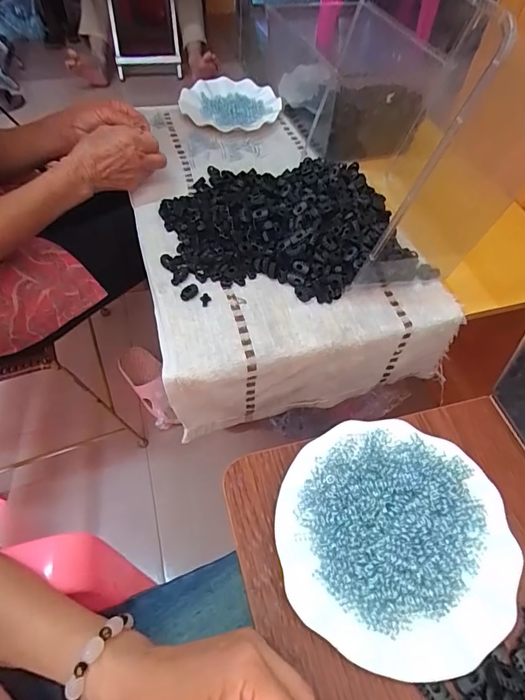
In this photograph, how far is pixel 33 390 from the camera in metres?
0.91

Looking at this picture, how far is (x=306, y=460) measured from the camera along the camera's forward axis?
36.1cm

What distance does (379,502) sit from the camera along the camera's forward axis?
1.110ft

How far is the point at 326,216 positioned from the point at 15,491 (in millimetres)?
781

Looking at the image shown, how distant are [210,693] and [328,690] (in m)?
0.11

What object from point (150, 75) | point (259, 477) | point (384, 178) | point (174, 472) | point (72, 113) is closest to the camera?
point (259, 477)

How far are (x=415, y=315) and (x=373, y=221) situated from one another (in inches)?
5.68

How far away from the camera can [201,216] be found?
1.908ft

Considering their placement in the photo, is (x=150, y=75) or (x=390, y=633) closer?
(x=390, y=633)

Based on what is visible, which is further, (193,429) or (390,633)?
(193,429)

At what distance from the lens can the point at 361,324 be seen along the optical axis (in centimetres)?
51.0

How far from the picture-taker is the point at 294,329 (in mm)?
504

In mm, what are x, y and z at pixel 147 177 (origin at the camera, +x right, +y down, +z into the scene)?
(-160, -241, 593)

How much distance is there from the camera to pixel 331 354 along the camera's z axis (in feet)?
1.66

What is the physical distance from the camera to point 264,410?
0.57m

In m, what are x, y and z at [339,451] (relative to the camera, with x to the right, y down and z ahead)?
(0.068, 0.089, 0.373)

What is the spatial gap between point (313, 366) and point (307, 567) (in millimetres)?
244

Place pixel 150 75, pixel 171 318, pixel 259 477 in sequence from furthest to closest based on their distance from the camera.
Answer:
pixel 150 75 → pixel 171 318 → pixel 259 477

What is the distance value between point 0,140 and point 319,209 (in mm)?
505

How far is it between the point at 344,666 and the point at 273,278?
0.40 meters

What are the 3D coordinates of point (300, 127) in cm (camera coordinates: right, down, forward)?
(6.8, -39.9, 76.1)

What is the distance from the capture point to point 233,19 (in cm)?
181.6

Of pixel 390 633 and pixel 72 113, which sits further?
pixel 72 113
